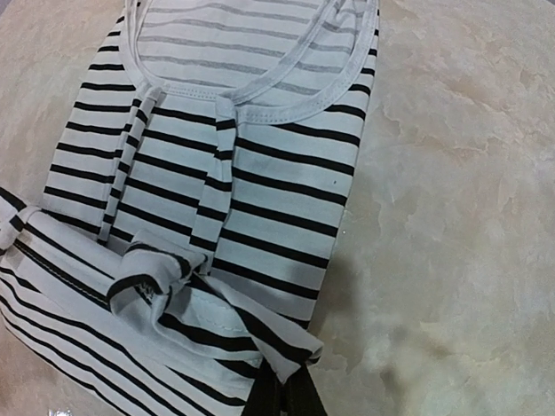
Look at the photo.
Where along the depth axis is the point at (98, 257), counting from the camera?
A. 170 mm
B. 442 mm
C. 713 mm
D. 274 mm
A.

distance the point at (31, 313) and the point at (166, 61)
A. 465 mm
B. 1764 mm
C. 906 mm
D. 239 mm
D.

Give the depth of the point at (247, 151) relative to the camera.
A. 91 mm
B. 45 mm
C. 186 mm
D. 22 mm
C.

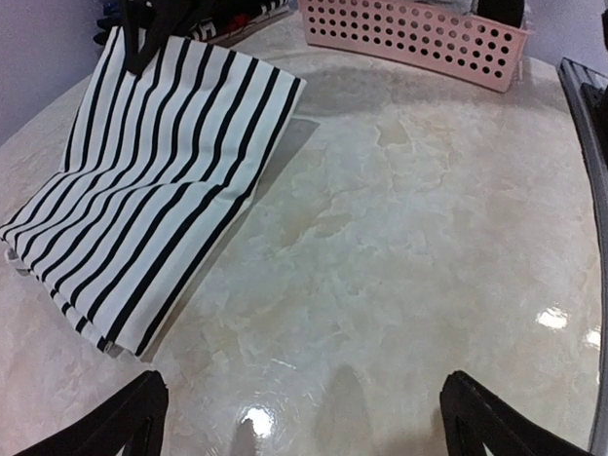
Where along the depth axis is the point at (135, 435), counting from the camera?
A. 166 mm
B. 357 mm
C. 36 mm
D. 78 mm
D.

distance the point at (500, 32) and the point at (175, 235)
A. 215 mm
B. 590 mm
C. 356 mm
C.

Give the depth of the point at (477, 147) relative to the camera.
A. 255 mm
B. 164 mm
A.

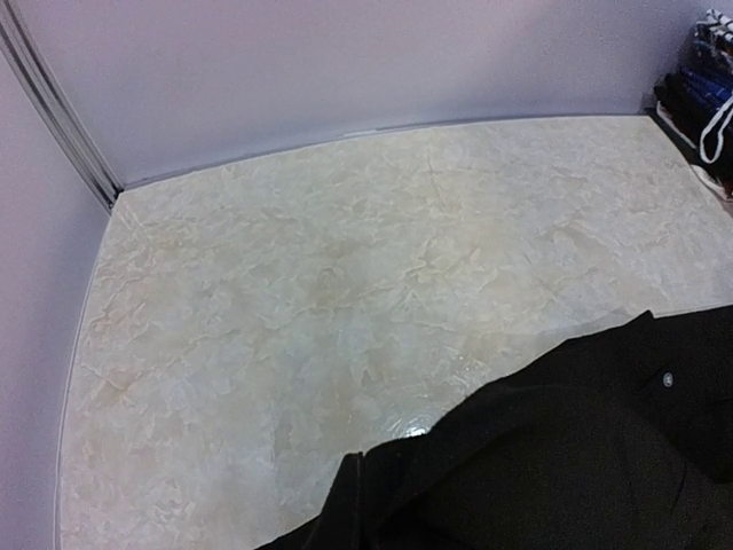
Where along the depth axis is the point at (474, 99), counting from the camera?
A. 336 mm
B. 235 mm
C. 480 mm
C.

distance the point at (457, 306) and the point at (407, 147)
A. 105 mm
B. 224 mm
B.

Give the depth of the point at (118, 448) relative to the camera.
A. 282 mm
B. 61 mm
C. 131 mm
A.

